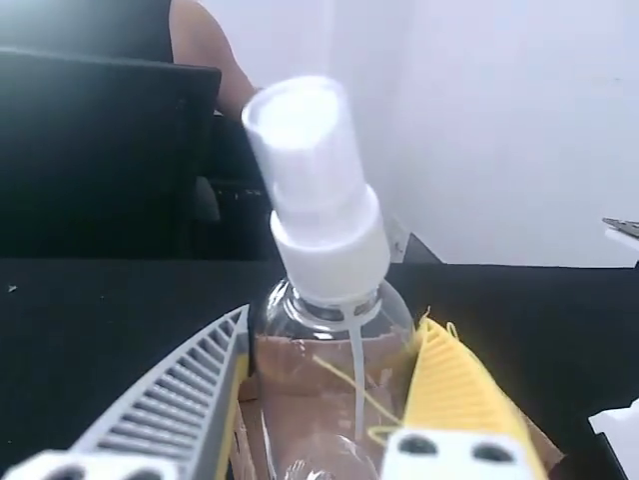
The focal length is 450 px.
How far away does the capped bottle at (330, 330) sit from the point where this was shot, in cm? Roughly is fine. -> 11
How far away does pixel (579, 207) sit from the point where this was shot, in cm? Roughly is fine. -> 90
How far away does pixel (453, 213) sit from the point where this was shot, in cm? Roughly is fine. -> 129
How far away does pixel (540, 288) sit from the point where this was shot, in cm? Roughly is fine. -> 53
